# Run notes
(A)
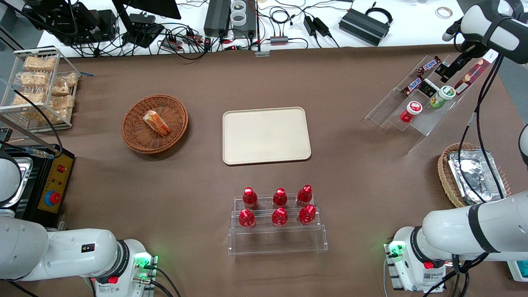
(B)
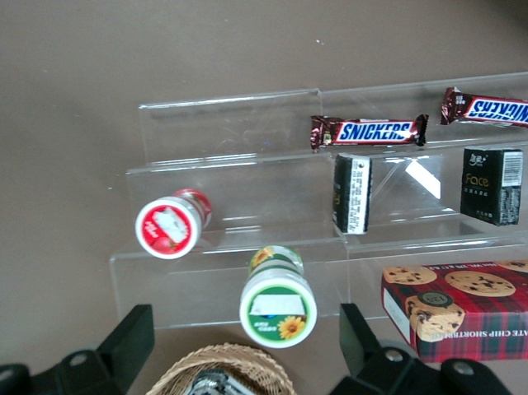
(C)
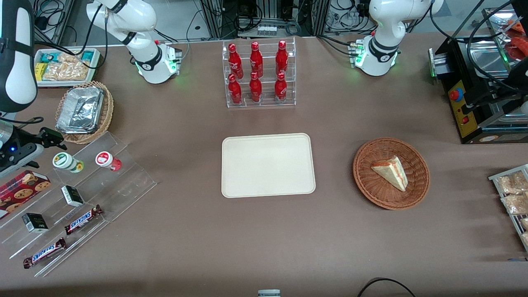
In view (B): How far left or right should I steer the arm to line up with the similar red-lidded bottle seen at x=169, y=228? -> 0.08 m to the left
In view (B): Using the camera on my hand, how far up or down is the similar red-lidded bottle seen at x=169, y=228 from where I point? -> 0.01 m up
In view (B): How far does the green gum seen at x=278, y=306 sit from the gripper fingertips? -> 0.07 m
